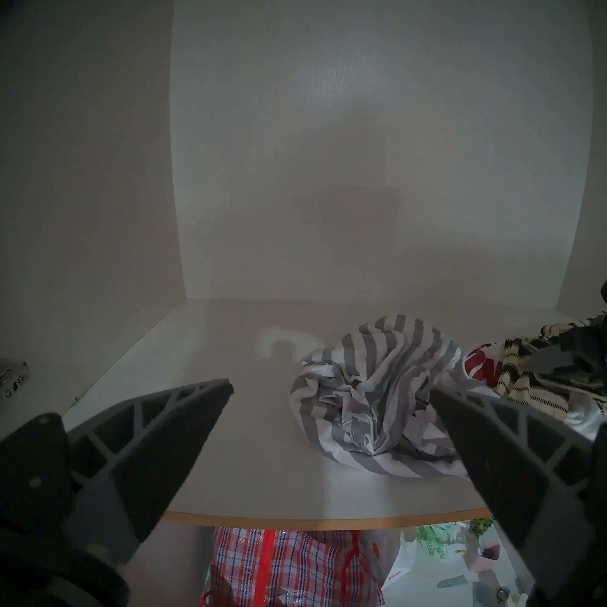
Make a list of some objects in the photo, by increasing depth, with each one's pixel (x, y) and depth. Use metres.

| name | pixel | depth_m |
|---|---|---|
| gray white striped cloth | [362, 400] | 0.302 |
| red plaid bag | [249, 567] | 0.660 |
| white plastic bag | [404, 560] | 0.695 |
| pink box | [475, 562] | 0.743 |

